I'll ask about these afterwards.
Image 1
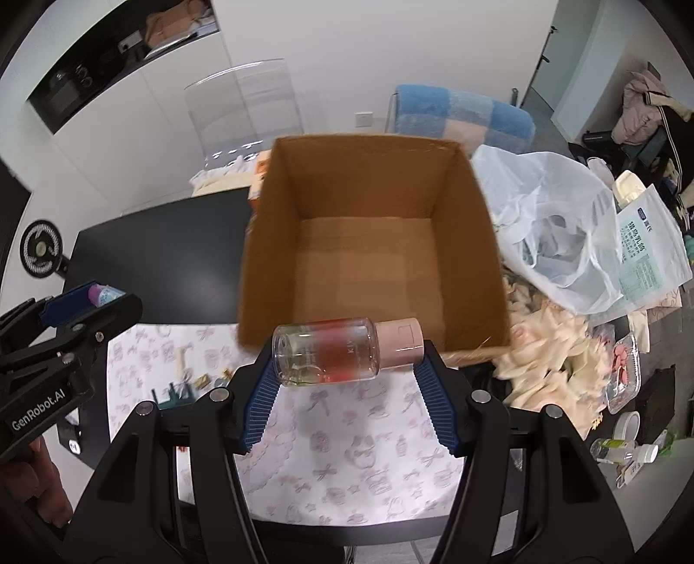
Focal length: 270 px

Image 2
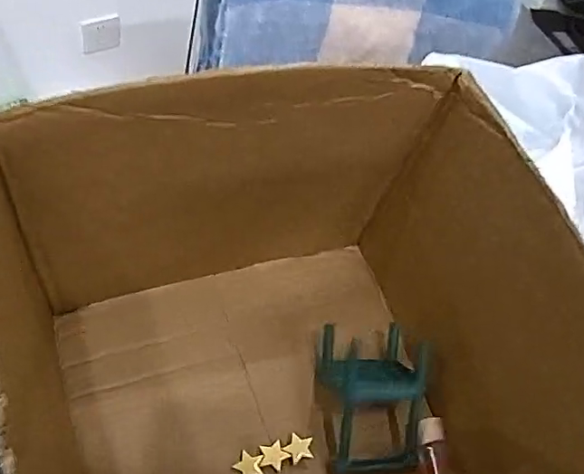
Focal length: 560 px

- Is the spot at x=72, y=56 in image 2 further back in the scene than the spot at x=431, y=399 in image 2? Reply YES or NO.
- YES
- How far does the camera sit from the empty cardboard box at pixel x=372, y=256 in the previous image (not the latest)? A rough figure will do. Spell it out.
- four hundred eighty-seven millimetres
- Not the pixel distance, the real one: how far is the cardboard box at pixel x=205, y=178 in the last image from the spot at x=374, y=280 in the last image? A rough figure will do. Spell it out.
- one hundred ninety-two millimetres
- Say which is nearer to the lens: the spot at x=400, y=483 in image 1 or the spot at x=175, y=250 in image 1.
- the spot at x=400, y=483 in image 1
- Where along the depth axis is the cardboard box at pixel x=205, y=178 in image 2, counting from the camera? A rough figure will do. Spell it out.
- three hundred thirty-two millimetres
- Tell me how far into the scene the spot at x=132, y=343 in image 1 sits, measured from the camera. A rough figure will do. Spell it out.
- four hundred forty-nine millimetres
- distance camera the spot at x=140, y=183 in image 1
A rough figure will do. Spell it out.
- one thousand two hundred sixty-seven millimetres
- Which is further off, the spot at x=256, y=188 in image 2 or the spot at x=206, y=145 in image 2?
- the spot at x=256, y=188 in image 2
